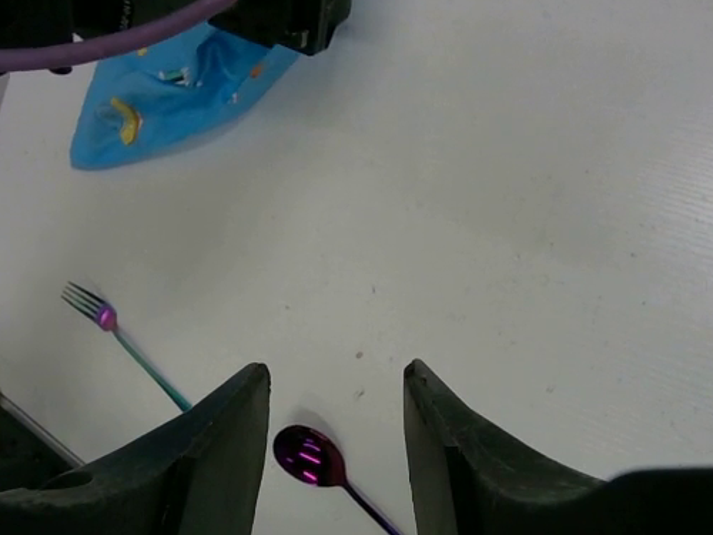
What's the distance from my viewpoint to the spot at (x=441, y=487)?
Roughly 73 millimetres from the viewpoint.
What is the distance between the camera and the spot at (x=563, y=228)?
337 millimetres from the camera.
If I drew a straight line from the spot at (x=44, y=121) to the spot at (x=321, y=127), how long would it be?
Estimated: 351 millimetres.
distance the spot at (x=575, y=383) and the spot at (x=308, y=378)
It comes to 184 millimetres.
